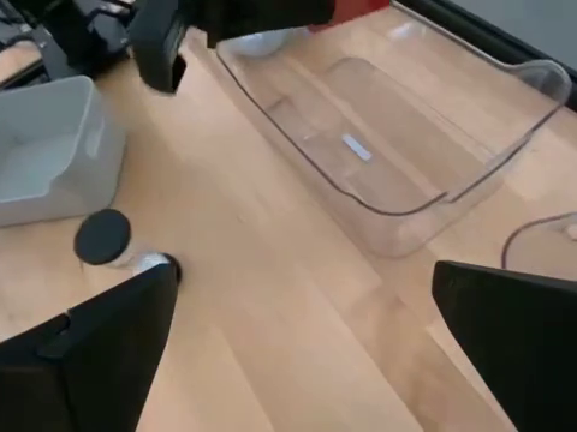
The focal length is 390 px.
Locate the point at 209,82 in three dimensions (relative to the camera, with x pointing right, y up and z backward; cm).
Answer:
(-10.1, 17.1, -49.4)

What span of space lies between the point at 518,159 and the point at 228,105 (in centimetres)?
31.2

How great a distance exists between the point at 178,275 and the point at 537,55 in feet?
1.365

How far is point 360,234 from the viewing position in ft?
1.177

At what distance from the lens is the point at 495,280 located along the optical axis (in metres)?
0.085

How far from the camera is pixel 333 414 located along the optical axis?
0.971 feet

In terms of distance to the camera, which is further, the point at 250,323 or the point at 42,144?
the point at 42,144

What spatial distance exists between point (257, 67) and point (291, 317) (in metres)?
0.315

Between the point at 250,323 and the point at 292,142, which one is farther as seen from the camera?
the point at 292,142

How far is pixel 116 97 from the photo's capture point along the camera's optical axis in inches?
20.45

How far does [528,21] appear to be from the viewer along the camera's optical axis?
0.434 meters

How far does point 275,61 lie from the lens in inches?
19.09

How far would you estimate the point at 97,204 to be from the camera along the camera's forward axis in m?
0.421

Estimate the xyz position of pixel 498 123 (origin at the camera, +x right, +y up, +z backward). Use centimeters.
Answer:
(20.2, 9.0, -38.3)

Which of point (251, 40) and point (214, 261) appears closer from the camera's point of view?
point (214, 261)

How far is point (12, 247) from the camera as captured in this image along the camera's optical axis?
17.12 inches

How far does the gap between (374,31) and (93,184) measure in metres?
0.370
